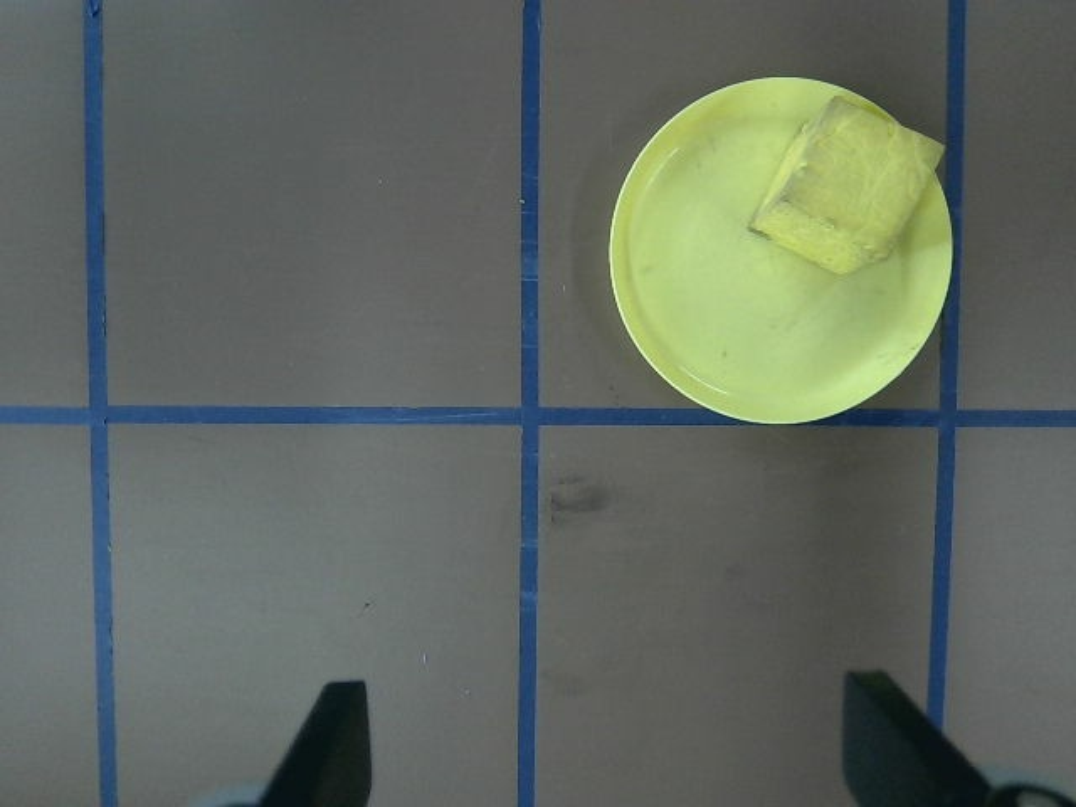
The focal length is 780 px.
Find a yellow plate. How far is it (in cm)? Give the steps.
Pixel: (767, 337)
Opposite edges: (668, 122), (887, 383)
Span in pixels = √((887 − 668)² + (383 − 122)²) = 341 px
Real span ≈ 18.7 cm
Distance from the camera = focal length × real span ÷ span in pixels = 780 × 18.7 ÷ 341 = 42.8 cm
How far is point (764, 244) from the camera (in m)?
0.433
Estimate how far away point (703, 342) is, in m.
0.435
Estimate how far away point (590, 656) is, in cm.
45.0
